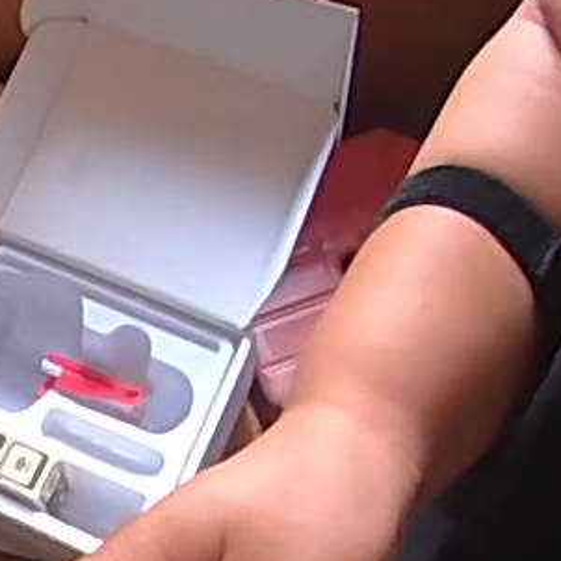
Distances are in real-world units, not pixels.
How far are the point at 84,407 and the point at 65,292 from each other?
8.5cm

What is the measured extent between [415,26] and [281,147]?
48.2 centimetres

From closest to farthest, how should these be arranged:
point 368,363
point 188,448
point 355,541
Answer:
point 355,541, point 368,363, point 188,448

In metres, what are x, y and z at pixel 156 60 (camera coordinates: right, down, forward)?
(-0.089, -0.160, 0.764)

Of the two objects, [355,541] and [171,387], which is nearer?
[355,541]

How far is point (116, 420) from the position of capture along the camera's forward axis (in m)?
0.72

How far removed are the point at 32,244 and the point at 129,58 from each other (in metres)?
0.15

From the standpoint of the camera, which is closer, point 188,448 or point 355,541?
point 355,541

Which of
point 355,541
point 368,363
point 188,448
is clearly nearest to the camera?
point 355,541

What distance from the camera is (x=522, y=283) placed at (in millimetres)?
363

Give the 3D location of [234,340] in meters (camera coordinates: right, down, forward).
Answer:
(-0.031, 0.039, 0.731)

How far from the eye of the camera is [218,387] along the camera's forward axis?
0.72 m

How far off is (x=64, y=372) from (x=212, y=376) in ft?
0.38

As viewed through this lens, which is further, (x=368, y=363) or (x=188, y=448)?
(x=188, y=448)

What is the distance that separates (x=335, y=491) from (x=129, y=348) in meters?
0.47

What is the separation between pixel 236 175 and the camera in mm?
780

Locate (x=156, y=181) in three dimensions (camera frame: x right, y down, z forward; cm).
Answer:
(-8.8, -7.1, 76.2)

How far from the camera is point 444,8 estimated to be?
120.4 cm

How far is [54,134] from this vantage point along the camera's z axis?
74.1 centimetres

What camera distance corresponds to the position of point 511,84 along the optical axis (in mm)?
407

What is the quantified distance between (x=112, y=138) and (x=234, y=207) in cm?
10.1

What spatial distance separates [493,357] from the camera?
35.3 centimetres

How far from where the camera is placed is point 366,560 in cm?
29.3
